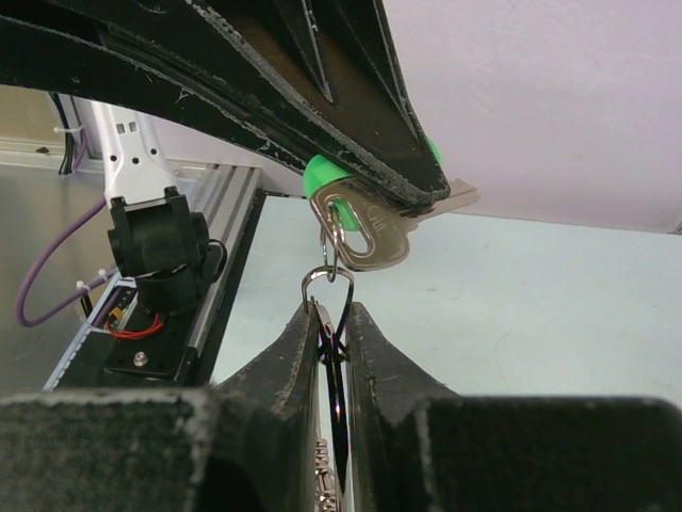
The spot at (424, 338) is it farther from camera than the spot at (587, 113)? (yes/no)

no

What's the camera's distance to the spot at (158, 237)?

41.9 cm

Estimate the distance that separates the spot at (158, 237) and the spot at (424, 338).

30.2 cm

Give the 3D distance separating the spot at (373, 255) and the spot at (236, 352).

41.2 cm

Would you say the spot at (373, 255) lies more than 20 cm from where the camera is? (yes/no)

no

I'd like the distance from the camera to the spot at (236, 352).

48.7 cm

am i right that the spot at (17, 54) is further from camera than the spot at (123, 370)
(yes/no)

no

